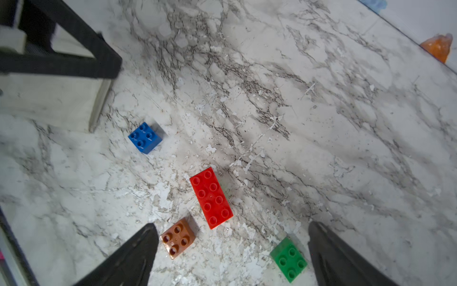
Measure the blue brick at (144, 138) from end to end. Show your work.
Actual size ≈ 3.6 cm
Edge pixels: (136, 129), (153, 148)
Size in the image = √((153 − 136)² + (148 − 129)²) = 25 px
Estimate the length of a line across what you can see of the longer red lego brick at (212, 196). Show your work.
Actual size ≈ 3.1 cm
Edge pixels: (199, 203), (223, 192)
Size in the image = √((223 − 199)² + (203 − 192)²) = 26 px
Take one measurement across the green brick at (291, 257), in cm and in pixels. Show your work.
Actual size ≈ 3.1 cm
Edge pixels: (279, 267), (299, 252)
Size in the image = √((299 − 279)² + (267 − 252)²) = 25 px
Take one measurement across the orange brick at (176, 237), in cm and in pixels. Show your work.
Actual size ≈ 3.1 cm
Edge pixels: (169, 228), (186, 248)
Size in the image = √((186 − 169)² + (248 − 228)²) = 26 px
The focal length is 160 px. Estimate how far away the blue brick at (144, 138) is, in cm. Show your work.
Distance from the camera = focal length × actual size / size in the image = 160 × 3.6 / 25 = 23.0 cm
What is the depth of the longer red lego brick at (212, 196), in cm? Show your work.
Distance from the camera = focal length × actual size / size in the image = 160 × 3.1 / 26 = 19.1 cm
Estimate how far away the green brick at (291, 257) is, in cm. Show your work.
Distance from the camera = focal length × actual size / size in the image = 160 × 3.1 / 25 = 19.8 cm
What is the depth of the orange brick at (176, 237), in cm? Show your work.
Distance from the camera = focal length × actual size / size in the image = 160 × 3.1 / 26 = 19.1 cm
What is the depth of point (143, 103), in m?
0.267
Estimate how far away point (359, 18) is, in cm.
33.0
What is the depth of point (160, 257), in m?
0.214
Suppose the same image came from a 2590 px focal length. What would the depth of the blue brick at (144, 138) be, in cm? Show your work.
Distance from the camera = focal length × actual size / size in the image = 2590 × 3.6 / 25 = 373.0 cm
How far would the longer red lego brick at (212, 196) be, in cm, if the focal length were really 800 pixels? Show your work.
Distance from the camera = focal length × actual size / size in the image = 800 × 3.1 / 26 = 95.4 cm
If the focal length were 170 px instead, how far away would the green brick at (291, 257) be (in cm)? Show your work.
Distance from the camera = focal length × actual size / size in the image = 170 × 3.1 / 25 = 21.1 cm
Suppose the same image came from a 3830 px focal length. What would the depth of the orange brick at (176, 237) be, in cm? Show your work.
Distance from the camera = focal length × actual size / size in the image = 3830 × 3.1 / 26 = 456.7 cm
